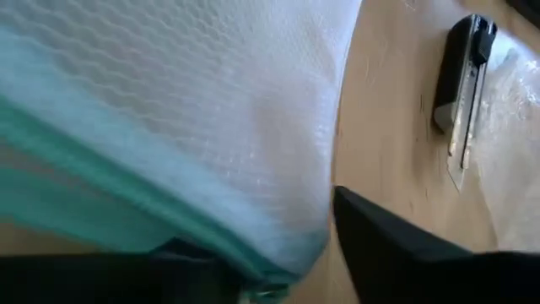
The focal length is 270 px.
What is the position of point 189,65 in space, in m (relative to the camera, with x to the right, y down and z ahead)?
(-0.029, -0.031, 0.099)

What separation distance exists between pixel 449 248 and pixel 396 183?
109 millimetres

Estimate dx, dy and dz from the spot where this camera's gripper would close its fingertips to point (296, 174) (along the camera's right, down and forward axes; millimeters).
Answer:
(0, -9, 4)

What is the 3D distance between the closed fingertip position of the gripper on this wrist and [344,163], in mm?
51

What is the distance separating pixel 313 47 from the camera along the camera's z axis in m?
0.140

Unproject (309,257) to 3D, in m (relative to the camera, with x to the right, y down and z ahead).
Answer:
(0.016, 0.042, 0.109)

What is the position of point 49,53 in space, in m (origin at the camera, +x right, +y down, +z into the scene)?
(-0.061, -0.027, 0.075)

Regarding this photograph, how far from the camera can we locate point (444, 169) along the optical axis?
18.7 centimetres

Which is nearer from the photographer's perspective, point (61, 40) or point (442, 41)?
point (61, 40)

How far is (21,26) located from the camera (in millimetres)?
73

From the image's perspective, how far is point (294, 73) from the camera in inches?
5.05

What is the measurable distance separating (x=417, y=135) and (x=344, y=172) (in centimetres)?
7.0

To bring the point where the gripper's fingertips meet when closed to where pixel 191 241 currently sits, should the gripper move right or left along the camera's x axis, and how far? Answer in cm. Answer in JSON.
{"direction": "left", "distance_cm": 2.9}

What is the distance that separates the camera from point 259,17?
0.403 ft

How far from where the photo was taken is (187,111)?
0.309 feet

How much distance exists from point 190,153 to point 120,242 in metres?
0.038

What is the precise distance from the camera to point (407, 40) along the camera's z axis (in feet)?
0.644

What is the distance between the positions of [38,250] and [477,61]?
27.8 cm

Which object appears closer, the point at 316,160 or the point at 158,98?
the point at 158,98

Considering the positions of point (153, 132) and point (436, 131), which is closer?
point (153, 132)

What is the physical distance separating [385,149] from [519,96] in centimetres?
19.7

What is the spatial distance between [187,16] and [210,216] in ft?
0.248

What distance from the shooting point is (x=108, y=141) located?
79 mm

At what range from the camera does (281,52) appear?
12.6 centimetres

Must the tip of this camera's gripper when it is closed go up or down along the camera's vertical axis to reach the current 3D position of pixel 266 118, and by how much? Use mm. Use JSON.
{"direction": "up", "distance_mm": 32}

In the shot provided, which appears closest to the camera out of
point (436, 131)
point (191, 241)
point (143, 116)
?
point (191, 241)

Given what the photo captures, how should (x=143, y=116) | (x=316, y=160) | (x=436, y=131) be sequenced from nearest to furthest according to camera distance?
1. (x=143, y=116)
2. (x=316, y=160)
3. (x=436, y=131)
